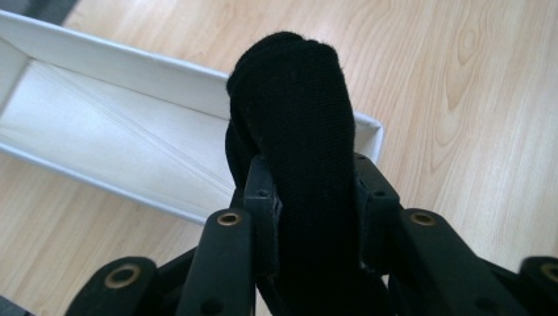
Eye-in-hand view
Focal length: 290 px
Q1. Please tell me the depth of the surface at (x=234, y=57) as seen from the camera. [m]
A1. I'd estimate 0.330 m.

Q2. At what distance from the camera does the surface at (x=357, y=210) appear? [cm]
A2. The depth is 8.7 cm.

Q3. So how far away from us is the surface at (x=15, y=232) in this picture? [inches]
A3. Roughly 11.8 in.

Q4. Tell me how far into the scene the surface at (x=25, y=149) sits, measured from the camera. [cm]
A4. Approximately 31.9 cm.

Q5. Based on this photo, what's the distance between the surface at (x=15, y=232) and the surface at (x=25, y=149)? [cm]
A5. 9.1 cm or so.

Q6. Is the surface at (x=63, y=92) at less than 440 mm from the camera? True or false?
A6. True.

